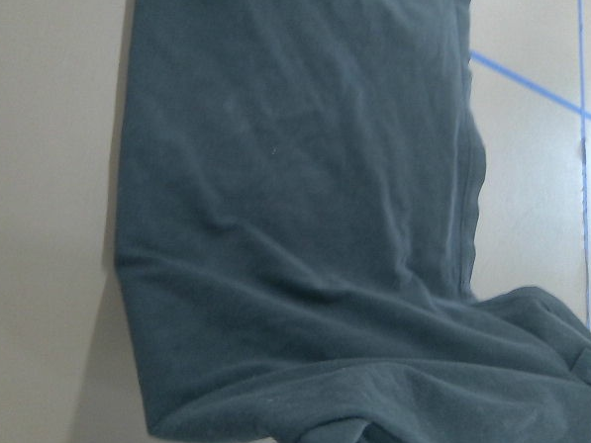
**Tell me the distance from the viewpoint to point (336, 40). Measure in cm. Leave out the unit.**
38.2

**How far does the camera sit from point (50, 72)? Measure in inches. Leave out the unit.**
10.5

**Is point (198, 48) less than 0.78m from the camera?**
yes

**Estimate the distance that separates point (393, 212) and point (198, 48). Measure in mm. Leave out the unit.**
204

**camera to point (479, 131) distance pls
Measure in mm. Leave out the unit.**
502

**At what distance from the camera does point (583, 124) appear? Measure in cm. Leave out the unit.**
64.3

